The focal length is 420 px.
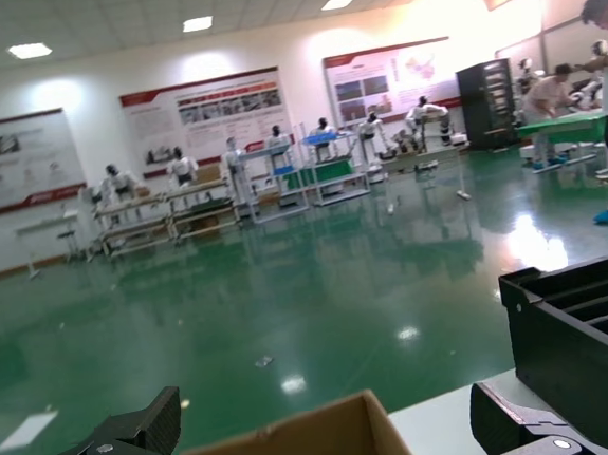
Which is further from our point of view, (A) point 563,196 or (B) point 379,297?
(A) point 563,196

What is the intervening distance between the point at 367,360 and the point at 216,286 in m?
2.09

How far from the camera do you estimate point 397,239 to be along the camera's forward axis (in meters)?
4.02

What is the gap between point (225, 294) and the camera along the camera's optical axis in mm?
3642

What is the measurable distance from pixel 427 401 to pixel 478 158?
24.283 ft

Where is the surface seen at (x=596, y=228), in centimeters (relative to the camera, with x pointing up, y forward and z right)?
(-0.9, 312.7, 225.7)

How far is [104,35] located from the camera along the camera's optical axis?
20.035 ft

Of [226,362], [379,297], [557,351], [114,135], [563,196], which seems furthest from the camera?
[114,135]

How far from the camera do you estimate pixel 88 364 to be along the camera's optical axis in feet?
9.46

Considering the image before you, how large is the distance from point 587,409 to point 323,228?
4648mm

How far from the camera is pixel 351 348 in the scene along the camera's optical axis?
7.598ft

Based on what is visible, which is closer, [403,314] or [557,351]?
[557,351]

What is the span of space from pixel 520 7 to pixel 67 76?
7.77m

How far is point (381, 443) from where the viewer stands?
1.303 feet

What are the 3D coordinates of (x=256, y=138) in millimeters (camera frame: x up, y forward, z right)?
(1584, 7411, -846)

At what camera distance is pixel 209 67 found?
280.02 inches

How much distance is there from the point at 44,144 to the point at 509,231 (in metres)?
6.54

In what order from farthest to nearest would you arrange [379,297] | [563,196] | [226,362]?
[563,196]
[379,297]
[226,362]

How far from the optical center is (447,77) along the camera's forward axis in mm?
7679

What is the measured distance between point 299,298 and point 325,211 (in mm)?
3006

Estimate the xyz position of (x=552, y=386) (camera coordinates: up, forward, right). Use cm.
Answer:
(-20.6, 52.6, 32.0)

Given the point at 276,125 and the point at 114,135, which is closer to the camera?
the point at 114,135

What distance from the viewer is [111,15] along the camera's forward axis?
220.49 inches
